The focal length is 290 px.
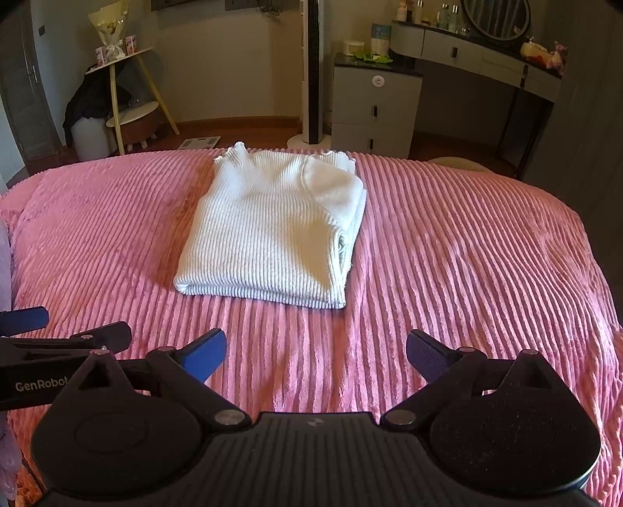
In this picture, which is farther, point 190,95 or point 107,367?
point 190,95

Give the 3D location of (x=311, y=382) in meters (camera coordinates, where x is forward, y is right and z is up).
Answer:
(0.247, -0.004, -0.106)

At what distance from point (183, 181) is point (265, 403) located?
0.389 m

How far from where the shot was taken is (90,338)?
94 millimetres

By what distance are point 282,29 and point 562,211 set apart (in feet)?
5.472

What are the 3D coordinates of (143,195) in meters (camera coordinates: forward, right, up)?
(0.430, -0.298, 0.119)

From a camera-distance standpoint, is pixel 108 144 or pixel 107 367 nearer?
pixel 107 367

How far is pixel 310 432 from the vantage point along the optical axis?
2.09 inches

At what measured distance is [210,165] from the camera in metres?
0.478

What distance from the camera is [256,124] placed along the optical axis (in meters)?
1.777

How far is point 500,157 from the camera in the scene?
1.552m

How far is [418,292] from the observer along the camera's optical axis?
313mm

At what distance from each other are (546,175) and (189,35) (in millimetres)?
2238

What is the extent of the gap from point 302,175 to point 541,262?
38.4cm

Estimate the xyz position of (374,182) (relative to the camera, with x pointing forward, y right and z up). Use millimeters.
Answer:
(452, 95, 132)

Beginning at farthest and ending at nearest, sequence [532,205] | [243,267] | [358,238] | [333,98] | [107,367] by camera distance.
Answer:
[333,98] → [532,205] → [358,238] → [243,267] → [107,367]

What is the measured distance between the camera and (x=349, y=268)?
1.087 feet

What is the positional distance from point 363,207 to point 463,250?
0.488 ft

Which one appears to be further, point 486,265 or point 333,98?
point 333,98

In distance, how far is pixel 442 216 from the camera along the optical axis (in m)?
0.403

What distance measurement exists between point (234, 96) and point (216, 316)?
1.825 m

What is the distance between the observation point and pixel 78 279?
31.4cm

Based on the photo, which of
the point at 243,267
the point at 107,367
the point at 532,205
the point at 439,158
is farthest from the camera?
the point at 439,158
